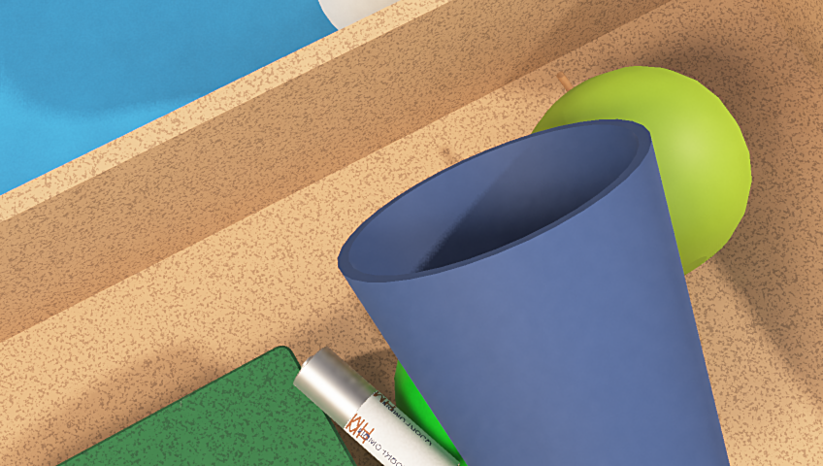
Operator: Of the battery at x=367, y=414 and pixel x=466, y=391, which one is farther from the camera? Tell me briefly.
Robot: That's the battery at x=367, y=414.
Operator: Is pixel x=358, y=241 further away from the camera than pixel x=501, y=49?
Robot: No
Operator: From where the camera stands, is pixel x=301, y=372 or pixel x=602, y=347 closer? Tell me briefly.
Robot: That would be pixel x=602, y=347.
